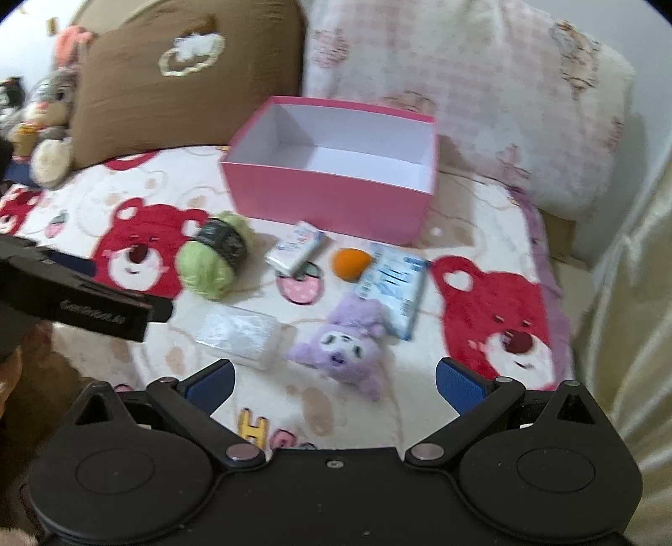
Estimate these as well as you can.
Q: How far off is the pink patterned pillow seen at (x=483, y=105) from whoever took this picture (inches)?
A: Maybe 16.3 inches.
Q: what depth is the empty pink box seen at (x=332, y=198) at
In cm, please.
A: 39.2 centimetres.
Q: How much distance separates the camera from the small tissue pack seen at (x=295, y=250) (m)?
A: 0.425 metres from the camera.
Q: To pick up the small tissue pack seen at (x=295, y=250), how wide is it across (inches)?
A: I'd estimate 1.8 inches.
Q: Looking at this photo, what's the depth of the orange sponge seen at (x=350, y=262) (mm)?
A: About 396 millimetres from the camera.
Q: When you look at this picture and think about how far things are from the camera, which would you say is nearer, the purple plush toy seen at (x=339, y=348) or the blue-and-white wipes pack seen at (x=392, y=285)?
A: The closer one is the purple plush toy.
